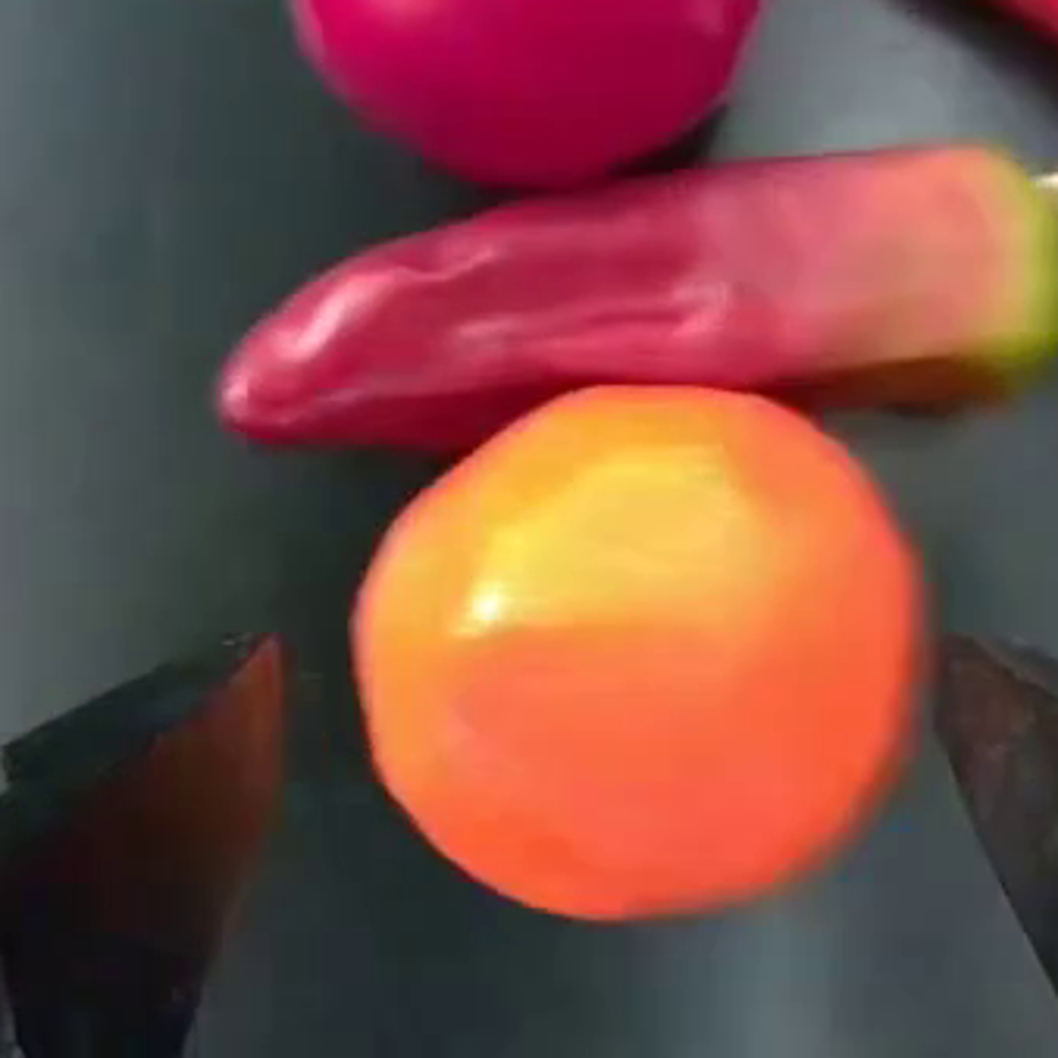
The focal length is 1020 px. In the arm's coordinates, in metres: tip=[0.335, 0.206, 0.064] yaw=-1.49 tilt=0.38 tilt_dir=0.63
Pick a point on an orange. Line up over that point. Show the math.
Orange: at (636, 652)
Going straight down, the gripper lands at: (623, 680)
Gap right in the picture ≈ 0.001 m
Gap up in the picture ≈ 0.003 m
Picture right, in the arm's axes = (cos(yaw), sin(yaw)) = (cos(-1.49), sin(-1.49)) = (0.081, -0.997)
Picture up, in the arm's axes = (-sin(yaw), cos(yaw)) = (0.997, 0.081)
Move = gap right · picture right + gap up · picture up = 0.001 · (0.081, -0.997) + 0.003 · (0.997, 0.081) = (0.003, -0.001) m
New position = tip + move = (0.335, 0.206) + (0.003, -0.001) = (0.338, 0.205) m
Length of the move = √(0.003² + (-0.001)²) = 0.003 m
Lined up before the move (within 0.02 m)? 0.003 < 0.02, so yes
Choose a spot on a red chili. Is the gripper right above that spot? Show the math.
Red chili: at (652, 289)
Going straight down, the gripper lands at: (623, 680)
Gap right in the picture ≈ 0.000 m
Gap up in the picture ≈ 0.048 m
Picture right, in the arm's axes = (cos(yaw), sin(yaw)) = (cos(-1.49), sin(-1.49)) = (0.081, -0.997)
Picture up, in the arm's axes = (-sin(yaw), cos(yaw)) = (0.997, 0.081)
Move = gap right · picture right + gap up · picture up = 0.000 · (0.081, -0.997) + 0.048 · (0.997, 0.081) = (0.048, 0.004) m
New position = tip + move = (0.335, 0.206) + (0.048, 0.004) = (0.383, 0.210) m
Length of the move = √(0.048² + 0.004²) = 0.048 m
Lined up (within 0.02 m)? 0.048 ≥ 0.02, so no
